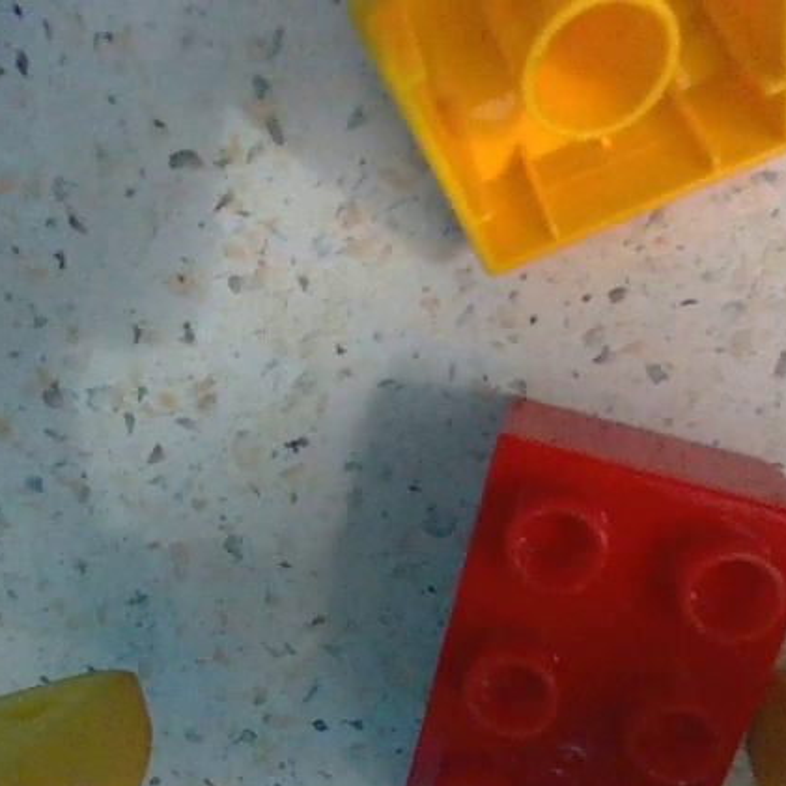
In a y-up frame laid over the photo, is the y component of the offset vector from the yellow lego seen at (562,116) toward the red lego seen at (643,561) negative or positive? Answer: negative
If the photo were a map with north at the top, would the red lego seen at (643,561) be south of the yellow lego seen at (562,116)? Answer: yes
